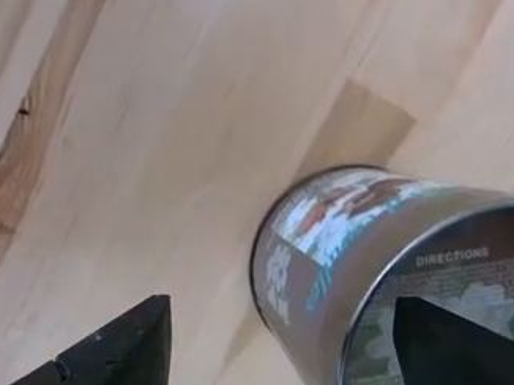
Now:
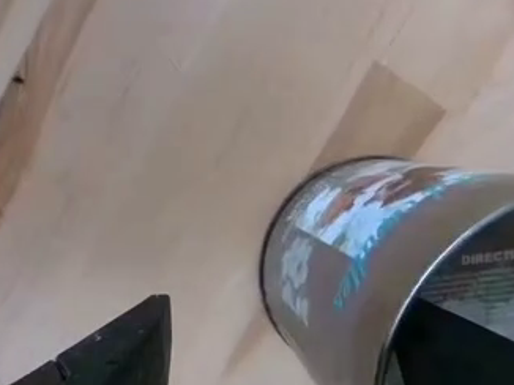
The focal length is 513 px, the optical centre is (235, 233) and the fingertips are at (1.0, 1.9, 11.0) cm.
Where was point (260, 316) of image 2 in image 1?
[253, 313]
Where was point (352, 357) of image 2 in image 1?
[321, 355]
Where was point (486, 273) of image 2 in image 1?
[439, 272]
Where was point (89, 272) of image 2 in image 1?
[98, 276]
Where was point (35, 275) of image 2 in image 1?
[48, 284]
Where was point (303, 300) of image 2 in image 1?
[283, 302]
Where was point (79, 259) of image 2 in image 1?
[88, 266]
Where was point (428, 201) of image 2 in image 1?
[384, 215]
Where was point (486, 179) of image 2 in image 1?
[435, 193]
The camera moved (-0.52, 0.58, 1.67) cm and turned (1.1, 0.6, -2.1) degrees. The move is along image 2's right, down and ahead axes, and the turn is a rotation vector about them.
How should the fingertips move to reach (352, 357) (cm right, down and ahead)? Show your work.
In image 1: (321, 355)
Lens distortion: small
With the camera's turn undone = (321, 355) rotated by (-1.1, -0.6, 2.1) degrees = (311, 368)
Disparity in x = 311 - 352 = -41 px
Pixels from centre = 311 - 235 = 76 px
Depth = (focal length · move right - pixels from centre · move ahead) / disparity = (513 · (-0.52) - 76 · 1.67) / (-41) = (-266.76 - 126.92) / (-41) = -393.68 / (-41) = 9.6 cm
Right of the camera = (x - centre x) · depth / focal length = (352 - 235) · 9.6 / 513 = 2.2 cm
Down from the camera = (y - centre y) · depth / focal length = (357 - 233) · 9.6 / 513 = 2.3 cm
From the fingertips = (right, down, depth) - fingertips = (2.2, 2.3, 9.6) - (1.0, 1.9, 11.0) = (1.2, 0.4, -1.4) cm
Between the fingers? yes
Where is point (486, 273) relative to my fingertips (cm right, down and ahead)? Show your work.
In image 1: (439, 272)
Lens distortion: small
With the camera's turn undone = (439, 272) rotated by (-1.1, -0.6, 2.1) degrees = (431, 289)
Disparity in x = 431 - 486 = -55 px
Pixels from centre = 431 - 235 = 196 px
Depth = (focal length · move right - pixels from centre · move ahead) / disparity = (513 · (-0.52) - 196 · 1.67) / (-55) = (-266.76 - 327.32) / (-55) = -594.08 / (-55) = 10.8 cm
Right of the camera = (x - centre x) · depth / focal length = (486 - 235) · 10.8 / 513 = 5.3 cm
Down from the camera = (y - centre y) · depth / focal length = (273 - 233) · 10.8 / 513 = 0.8 cm
From the fingertips = (right, down, depth) - fingertips = (5.3, 0.8, 10.8) - (1.0, 1.9, 11.0) = (4.3, -1.1, -0.2) cm
Between the fingers? maybe
